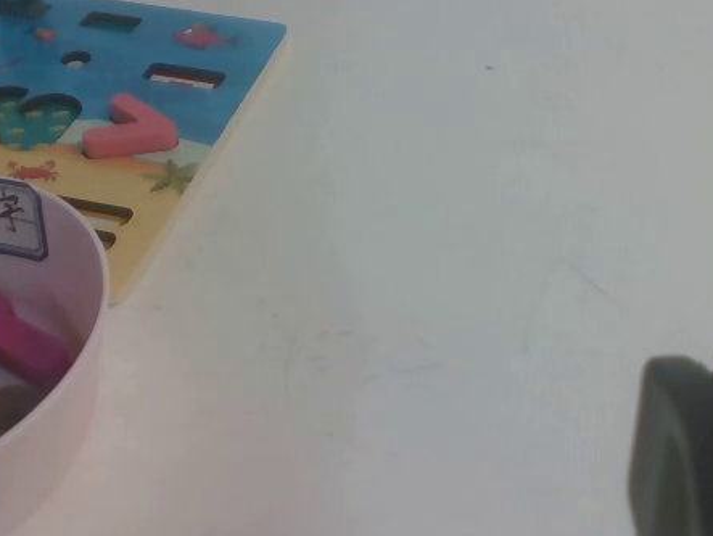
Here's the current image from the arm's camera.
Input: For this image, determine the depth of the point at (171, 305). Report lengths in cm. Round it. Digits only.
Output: 31
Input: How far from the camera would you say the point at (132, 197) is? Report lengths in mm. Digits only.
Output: 346
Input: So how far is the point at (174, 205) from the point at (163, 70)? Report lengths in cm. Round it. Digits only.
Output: 9
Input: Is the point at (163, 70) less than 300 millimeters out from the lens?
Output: no
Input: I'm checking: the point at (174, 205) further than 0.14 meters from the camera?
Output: yes
